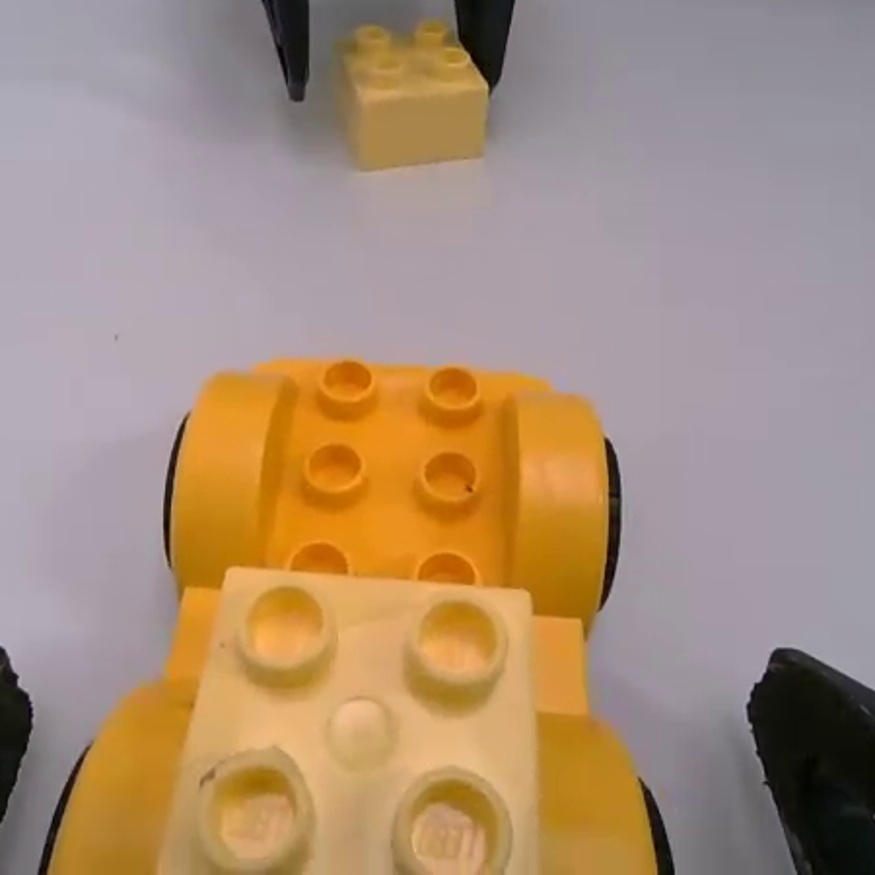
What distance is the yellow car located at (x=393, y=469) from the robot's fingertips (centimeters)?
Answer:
The distance separating the yellow car located at (x=393, y=469) from the fingertips is 3.0 cm.
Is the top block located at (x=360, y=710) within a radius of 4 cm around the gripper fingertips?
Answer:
Yes.
